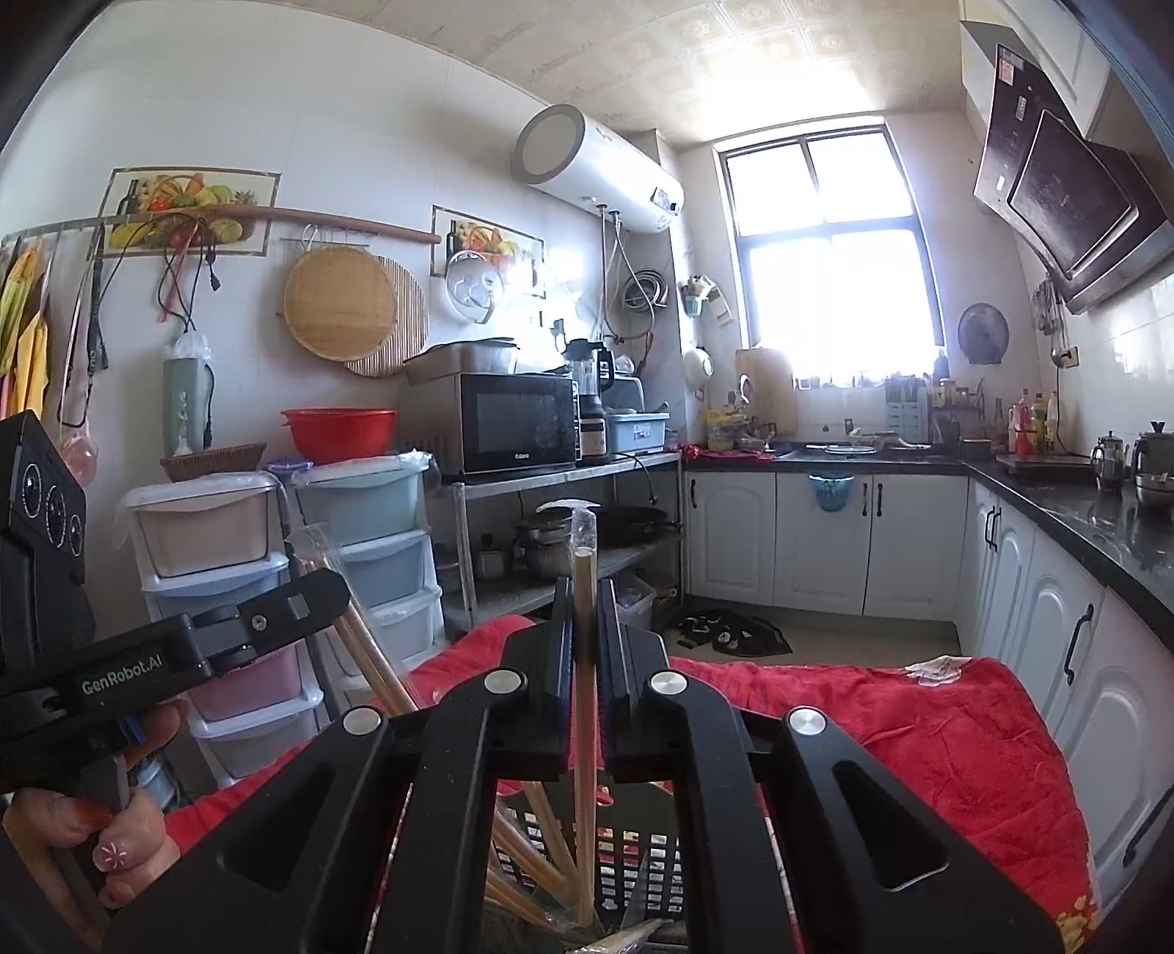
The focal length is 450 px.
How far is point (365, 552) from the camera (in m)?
0.89
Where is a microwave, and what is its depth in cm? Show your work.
Pixel: (483, 425)
Endpoints: (486, 374), (488, 476)
Apparent span = √((488 − 486)² + (476 − 374)²) = 102 px
Physical span ≈ 26.7 cm
Depth = focal length × physical span / apparent span = 450 × 26.7 / 102 = 117.8 cm
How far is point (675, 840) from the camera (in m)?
0.18
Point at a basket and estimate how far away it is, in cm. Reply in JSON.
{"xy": [238, 459], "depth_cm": 72.8}
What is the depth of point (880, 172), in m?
1.65
